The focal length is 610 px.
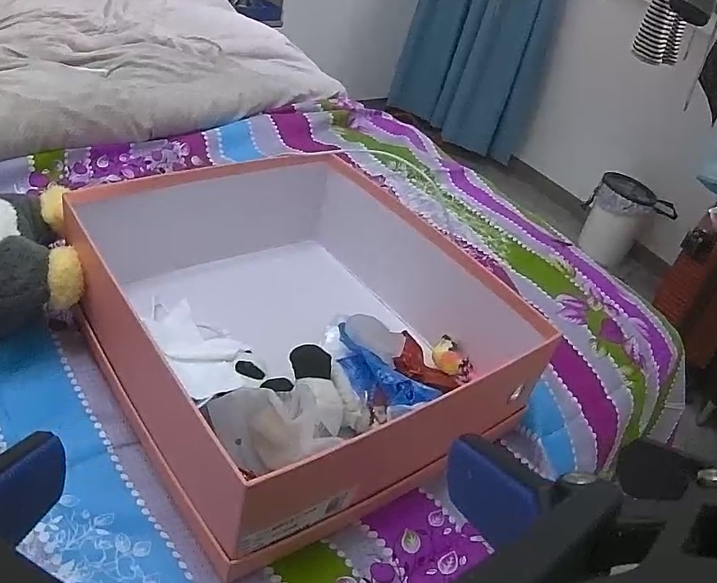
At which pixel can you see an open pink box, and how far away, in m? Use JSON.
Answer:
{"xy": [170, 373], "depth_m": 0.362}

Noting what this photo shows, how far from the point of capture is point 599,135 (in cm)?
225.9

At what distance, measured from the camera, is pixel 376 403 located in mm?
502

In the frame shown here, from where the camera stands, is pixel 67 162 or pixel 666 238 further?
pixel 666 238

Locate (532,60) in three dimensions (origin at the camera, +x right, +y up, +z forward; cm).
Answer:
(70.9, 89.8, 223.9)

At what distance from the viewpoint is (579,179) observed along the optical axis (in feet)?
7.826

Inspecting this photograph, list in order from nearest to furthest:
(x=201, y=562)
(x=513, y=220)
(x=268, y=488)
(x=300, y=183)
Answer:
1. (x=268, y=488)
2. (x=201, y=562)
3. (x=300, y=183)
4. (x=513, y=220)

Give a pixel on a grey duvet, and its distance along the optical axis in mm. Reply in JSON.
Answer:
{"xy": [96, 45], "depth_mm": 950}

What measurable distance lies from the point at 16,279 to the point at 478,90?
7.300ft

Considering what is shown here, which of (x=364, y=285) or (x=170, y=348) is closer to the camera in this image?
(x=170, y=348)

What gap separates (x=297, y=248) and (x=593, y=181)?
6.447 feet

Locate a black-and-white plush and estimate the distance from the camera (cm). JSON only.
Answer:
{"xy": [309, 369], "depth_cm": 48.9}

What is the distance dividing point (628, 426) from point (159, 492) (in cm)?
55.6

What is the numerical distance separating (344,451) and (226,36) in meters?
1.064

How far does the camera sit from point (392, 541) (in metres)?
0.432

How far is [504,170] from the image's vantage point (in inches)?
99.78

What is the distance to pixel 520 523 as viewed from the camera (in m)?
0.107

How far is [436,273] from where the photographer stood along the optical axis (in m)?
0.594

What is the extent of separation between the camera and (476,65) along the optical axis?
7.571 ft

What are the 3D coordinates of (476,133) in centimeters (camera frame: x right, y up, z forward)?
(50.1, 64.8, 245.9)
